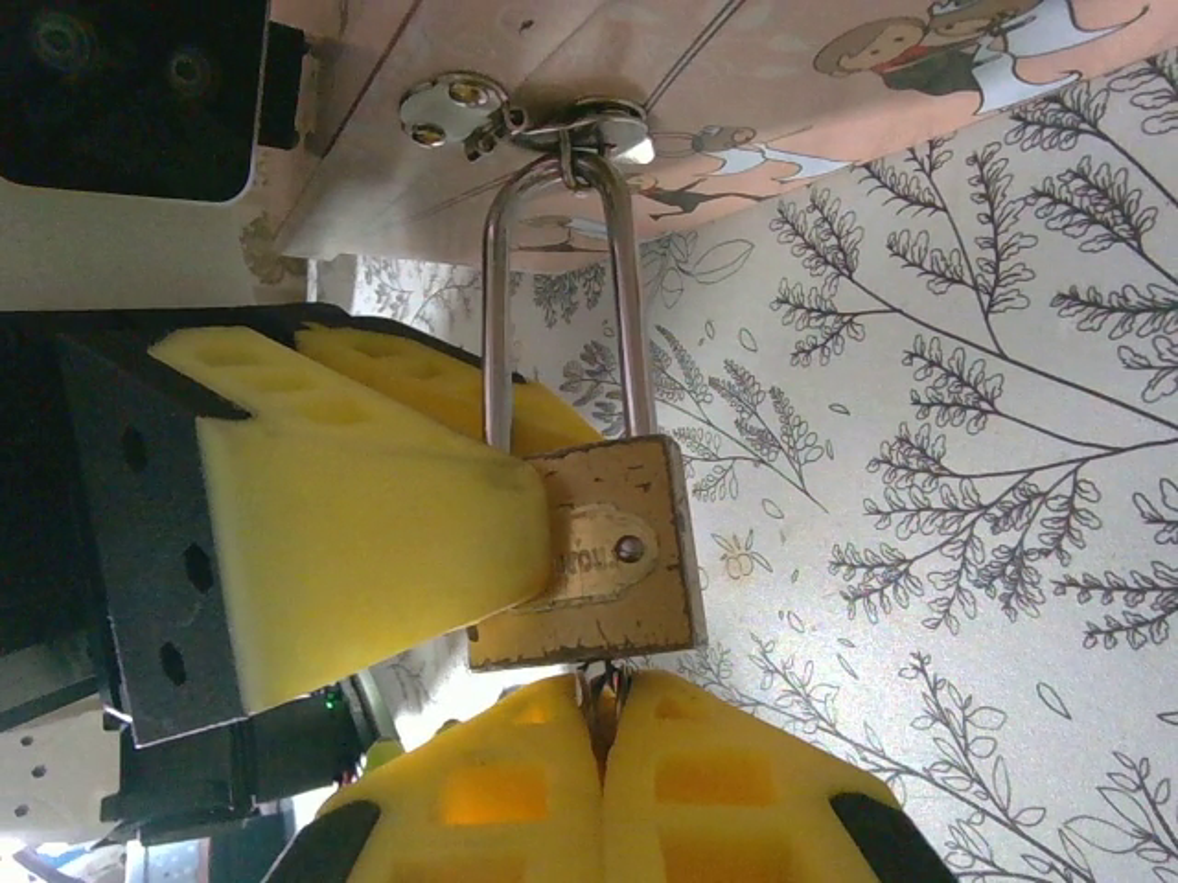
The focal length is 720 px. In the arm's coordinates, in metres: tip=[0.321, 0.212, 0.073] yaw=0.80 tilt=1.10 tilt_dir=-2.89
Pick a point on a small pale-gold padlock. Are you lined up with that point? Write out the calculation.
Small pale-gold padlock: at (591, 541)
Going straight down, the gripper lands at: (906, 648)
Gap right in the image ~ 0.008 m, after correcting for the viewing angle (in raw pixels, the point is left of the landing spot)
Gap up in the image ~ 0.023 m
Image right, in the arm's axes = (cos(yaw), sin(yaw)) = (cos(0.80), sin(0.80)) = (0.697, 0.717)
Image up, in the arm's axes = (-sin(yaw), cos(yaw)) = (-0.717, 0.697)
Move = gap right * image right + gap up * image up = 0.008 * (0.697, 0.717) + 0.023 * (-0.717, 0.697) = (-0.011, 0.022) m
New position = tip + move = (0.321, 0.212) + (-0.011, 0.022) = (0.310, 0.234) m
Distance to move = sqrt((-0.011)**2 + 0.022**2) = 0.025 m
Lined up (within 0.02 m)? 0.025 >= 0.02, so no
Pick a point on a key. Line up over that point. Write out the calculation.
Key: at (602, 683)
Going straight down, the gripper lands at: (906, 648)
Gap right in the image ~ 0.004 m
Gap up in the image ~ 0.005 m, after correcting for the viewing angle (in raw pixels, the point is below the landing spot)
Image right, in the arm's axes = (cos(yaw), sin(yaw)) = (cos(0.80), sin(0.80)) = (0.697, 0.717)
Image up, in the arm's axes = (-sin(yaw), cos(yaw)) = (-0.717, 0.697)
Move = gap right * image right + gap up * image up = 0.004 * (0.697, 0.717) + 0.005 * (-0.717, 0.697) = (-0.001, 0.006) m
New position = tip + move = (0.321, 0.212) + (-0.001, 0.006) = (0.320, 0.218) m
Distance to move = sqrt((-0.001)**2 + 0.006**2) = 0.006 m
Lined up to begin with (within 0.02 m)? 0.006 < 0.02, so yes
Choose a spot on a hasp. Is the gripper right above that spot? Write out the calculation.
Hasp: at (448, 113)
Going straight down, the gripper lands at: (906, 648)
Gap right in the image ~ -0.013 m
Gap up in the image ~ 0.082 m
Image right, in the arm's axes = (cos(yaw), sin(yaw)) = (cos(0.80), sin(0.80)) = (0.697, 0.717)
Image up, in the arm's axes = (-sin(yaw), cos(yaw)) = (-0.717, 0.697)
Move = gap right * image right + gap up * image up = -0.013 * (0.697, 0.717) + 0.082 * (-0.717, 0.697) = (-0.068, 0.048) m
New position = tip + move = (0.321, 0.212) + (-0.068, 0.048) = (0.253, 0.260) m
Distance to move = sqrt((-0.068)**2 + 0.048**2) = 0.083 m
Lined up (within 0.02 m)? 0.083 >= 0.02, so no
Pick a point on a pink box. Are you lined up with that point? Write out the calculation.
Pink box: at (773, 92)
Going straight down, the gripper lands at: (906, 648)
Gap right in the image ~ 0.010 m, after correcting for the viewing angle (in raw pixels, the point is left of the landing spot)
Gap up in the image ~ 0.084 m
Image right, in the arm's axes = (cos(yaw), sin(yaw)) = (cos(0.80), sin(0.80)) = (0.697, 0.717)
Image up, in the arm's axes = (-sin(yaw), cos(yaw)) = (-0.717, 0.697)
Move = gap right * image right + gap up * image up = 0.010 * (0.697, 0.717) + 0.084 * (-0.717, 0.697) = (-0.053, 0.066) m
New position = tip + move = (0.321, 0.212) + (-0.053, 0.066) = (0.268, 0.278) m
Distance to move = sqrt((-0.053)**2 + 0.066**2) = 0.085 m
Lined up (within 0.02 m)? 0.085 >= 0.02, so no
